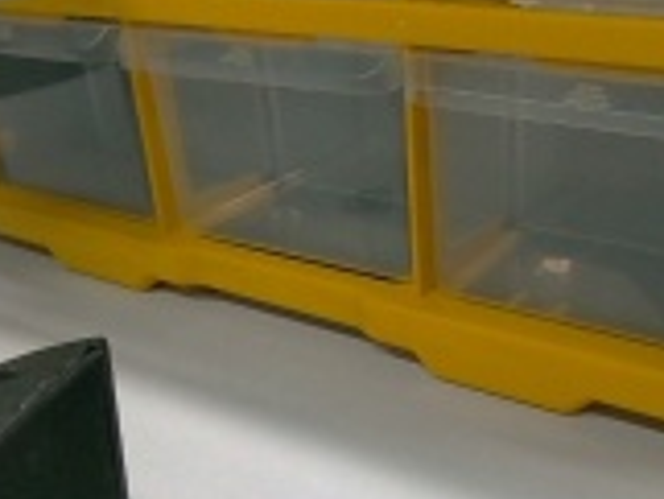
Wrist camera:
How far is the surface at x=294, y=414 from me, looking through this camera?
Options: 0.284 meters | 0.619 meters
0.284 meters
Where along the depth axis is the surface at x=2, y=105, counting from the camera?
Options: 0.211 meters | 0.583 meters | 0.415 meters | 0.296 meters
0.415 meters
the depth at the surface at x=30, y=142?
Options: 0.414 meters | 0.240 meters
0.414 meters
